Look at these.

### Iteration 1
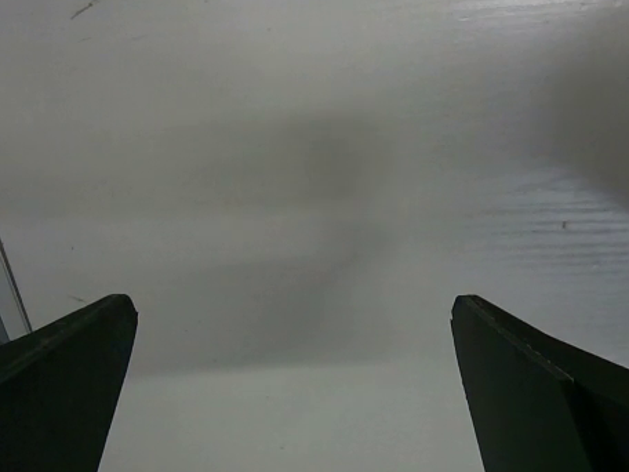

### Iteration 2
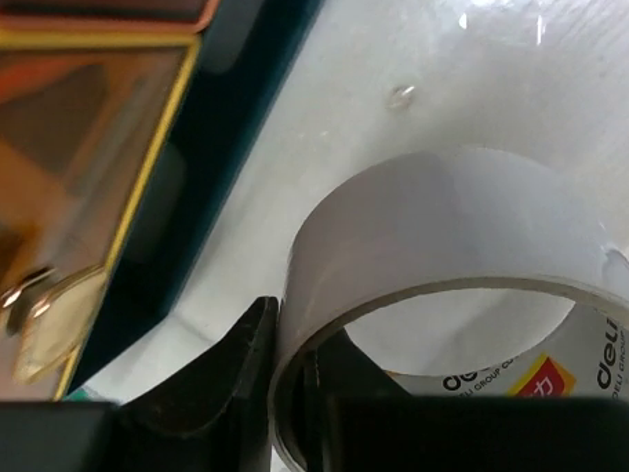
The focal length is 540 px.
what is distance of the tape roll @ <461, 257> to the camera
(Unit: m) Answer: approx. 0.095 meters
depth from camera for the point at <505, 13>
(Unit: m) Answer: approx. 0.193 meters
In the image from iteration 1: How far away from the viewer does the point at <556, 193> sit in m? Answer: approx. 0.186 meters
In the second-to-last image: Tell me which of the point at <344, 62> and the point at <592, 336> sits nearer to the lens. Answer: the point at <344, 62>
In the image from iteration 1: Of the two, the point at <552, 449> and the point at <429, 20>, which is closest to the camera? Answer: the point at <552, 449>
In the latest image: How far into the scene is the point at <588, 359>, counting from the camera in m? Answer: approx. 0.138 meters
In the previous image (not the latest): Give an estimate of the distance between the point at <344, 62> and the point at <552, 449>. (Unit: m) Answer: approx. 0.125 meters
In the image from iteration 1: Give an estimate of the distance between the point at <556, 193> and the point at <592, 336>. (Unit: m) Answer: approx. 0.064 meters
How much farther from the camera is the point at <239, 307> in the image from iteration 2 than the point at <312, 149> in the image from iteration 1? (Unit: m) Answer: 0.094 meters
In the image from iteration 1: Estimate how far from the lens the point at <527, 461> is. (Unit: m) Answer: approx. 0.099 meters
